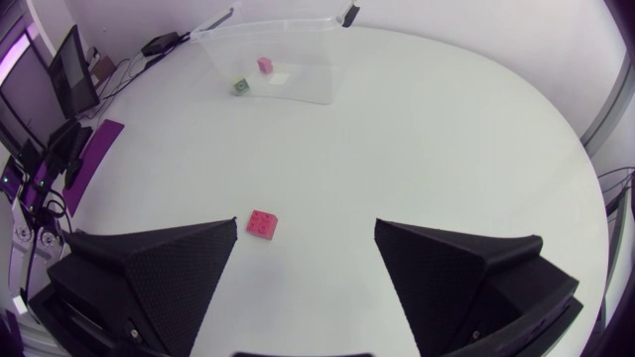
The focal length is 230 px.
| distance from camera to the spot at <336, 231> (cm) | 28.2 |
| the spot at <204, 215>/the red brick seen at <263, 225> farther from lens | spot at <204, 215> |
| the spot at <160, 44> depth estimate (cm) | 77.2 |
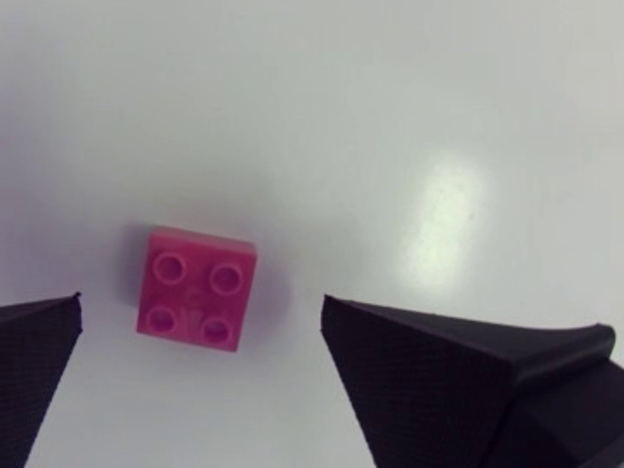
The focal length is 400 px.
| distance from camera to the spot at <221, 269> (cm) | 10.8 |
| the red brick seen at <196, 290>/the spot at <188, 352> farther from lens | spot at <188, 352> |
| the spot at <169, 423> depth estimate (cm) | 13.3 |
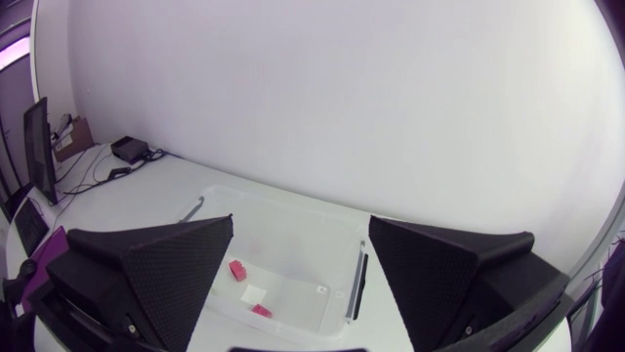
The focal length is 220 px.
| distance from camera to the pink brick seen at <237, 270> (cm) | 38.4 |
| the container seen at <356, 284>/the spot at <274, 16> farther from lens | spot at <274, 16> |
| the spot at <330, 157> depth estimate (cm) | 54.9 |
